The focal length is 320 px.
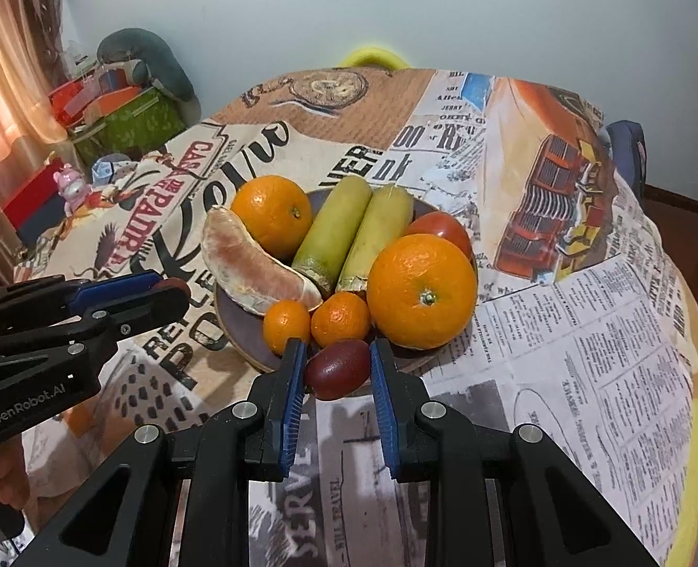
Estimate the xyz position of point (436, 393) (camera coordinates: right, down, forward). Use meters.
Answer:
(0.053, 0.066, 0.180)

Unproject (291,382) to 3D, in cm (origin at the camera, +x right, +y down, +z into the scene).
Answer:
(-1.7, 2.9, 9.2)

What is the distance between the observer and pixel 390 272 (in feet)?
0.547

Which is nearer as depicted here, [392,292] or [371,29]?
[392,292]

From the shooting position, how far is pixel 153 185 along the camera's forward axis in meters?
0.343

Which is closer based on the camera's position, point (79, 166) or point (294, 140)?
point (294, 140)

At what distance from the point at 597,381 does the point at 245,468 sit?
0.215 meters

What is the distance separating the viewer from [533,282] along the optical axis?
0.217 meters

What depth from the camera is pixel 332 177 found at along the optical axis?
34.2 centimetres

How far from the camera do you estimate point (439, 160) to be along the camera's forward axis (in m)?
0.333

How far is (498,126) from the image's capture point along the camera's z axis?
34.7 centimetres

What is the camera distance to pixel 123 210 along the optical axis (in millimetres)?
320

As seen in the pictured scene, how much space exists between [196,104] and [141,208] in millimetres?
1366

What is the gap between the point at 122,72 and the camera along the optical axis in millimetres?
966

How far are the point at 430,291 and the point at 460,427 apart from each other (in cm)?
9.5

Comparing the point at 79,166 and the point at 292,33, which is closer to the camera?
the point at 292,33

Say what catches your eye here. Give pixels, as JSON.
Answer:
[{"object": "tomato", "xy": [440, 232]}]

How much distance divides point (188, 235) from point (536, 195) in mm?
357
